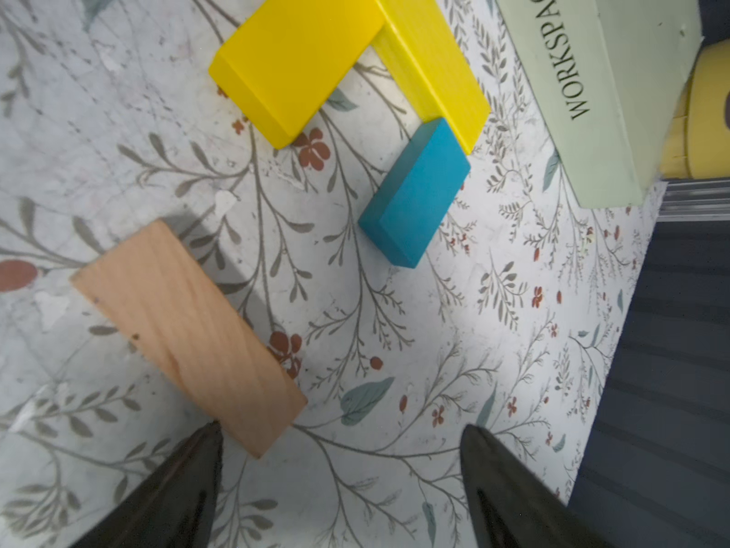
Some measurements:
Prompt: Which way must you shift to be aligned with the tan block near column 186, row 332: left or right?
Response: left

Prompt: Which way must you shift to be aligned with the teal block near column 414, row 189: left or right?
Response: right

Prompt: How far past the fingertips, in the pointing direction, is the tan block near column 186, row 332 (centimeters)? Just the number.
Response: 1.2

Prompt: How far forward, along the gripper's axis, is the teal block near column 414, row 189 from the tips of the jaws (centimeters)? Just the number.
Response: 7.1

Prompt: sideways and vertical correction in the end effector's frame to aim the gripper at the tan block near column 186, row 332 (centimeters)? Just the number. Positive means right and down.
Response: -4.9, -3.1

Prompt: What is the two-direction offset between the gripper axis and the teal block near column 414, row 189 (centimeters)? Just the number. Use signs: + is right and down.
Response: 2.8, -5.7

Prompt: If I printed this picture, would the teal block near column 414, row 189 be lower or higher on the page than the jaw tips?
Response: higher

